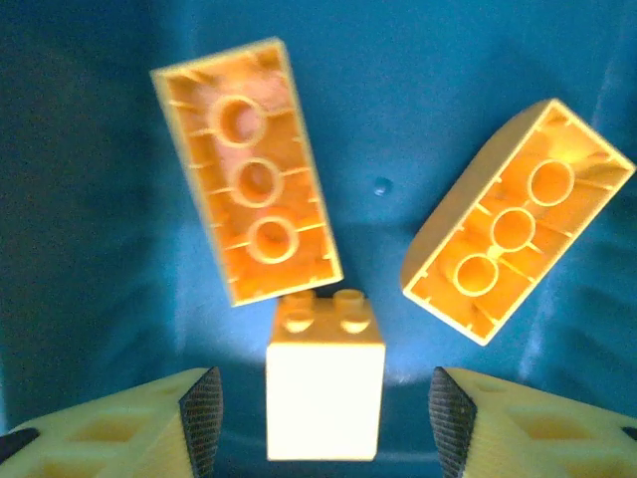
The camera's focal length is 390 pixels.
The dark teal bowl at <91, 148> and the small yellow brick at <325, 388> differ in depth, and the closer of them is the dark teal bowl.
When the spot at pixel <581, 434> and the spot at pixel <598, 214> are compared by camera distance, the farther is the spot at pixel <598, 214>.
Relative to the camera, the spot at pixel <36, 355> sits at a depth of 0.08 metres.
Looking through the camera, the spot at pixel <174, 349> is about 0.14 metres away.
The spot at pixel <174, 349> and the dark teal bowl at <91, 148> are 0.08 metres apart.
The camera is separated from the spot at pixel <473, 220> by 0.12 metres.
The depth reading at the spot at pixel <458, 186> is 0.12 metres.
